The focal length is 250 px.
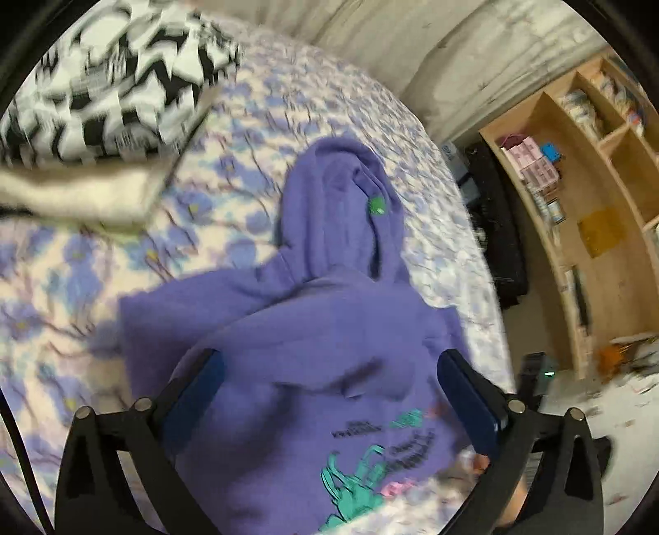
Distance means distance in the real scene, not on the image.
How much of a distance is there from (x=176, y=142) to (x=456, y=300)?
579mm

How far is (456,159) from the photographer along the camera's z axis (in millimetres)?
1121

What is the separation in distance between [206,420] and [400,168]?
64.4cm

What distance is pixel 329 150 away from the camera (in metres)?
0.369

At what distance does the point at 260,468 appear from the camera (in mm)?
166

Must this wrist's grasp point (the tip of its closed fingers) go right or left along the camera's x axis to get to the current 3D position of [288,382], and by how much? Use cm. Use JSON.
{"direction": "left", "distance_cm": 3.4}

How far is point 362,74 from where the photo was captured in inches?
29.74

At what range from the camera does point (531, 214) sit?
2.552 ft

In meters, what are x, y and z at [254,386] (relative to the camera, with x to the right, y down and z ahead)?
(-0.061, 0.089, 0.192)

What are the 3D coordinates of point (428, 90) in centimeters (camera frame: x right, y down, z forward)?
(47.8, -89.9, 88.7)

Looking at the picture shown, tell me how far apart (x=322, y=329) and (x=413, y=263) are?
11.96 inches

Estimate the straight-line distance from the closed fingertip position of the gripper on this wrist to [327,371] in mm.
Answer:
107

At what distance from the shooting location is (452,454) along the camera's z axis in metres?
0.321

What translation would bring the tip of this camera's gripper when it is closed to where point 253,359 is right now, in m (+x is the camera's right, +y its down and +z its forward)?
(-0.060, 0.028, 0.058)

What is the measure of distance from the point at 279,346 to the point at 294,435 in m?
0.085

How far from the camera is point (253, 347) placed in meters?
0.189

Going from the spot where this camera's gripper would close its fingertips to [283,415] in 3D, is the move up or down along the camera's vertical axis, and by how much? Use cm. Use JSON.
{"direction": "down", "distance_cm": 8.4}

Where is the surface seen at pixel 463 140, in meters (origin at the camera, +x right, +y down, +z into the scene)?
(0.753, -0.770, 1.110)

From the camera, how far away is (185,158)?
256mm

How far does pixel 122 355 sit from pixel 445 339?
45.1cm

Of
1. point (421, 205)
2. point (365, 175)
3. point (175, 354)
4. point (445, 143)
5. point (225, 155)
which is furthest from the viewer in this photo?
point (445, 143)

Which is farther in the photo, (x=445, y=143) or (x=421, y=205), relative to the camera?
(x=445, y=143)

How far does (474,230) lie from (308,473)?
113.9cm

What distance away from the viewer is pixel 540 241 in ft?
2.806

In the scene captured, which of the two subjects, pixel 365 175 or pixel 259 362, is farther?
pixel 365 175

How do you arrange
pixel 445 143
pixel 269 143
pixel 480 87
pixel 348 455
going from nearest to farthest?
pixel 348 455, pixel 269 143, pixel 480 87, pixel 445 143
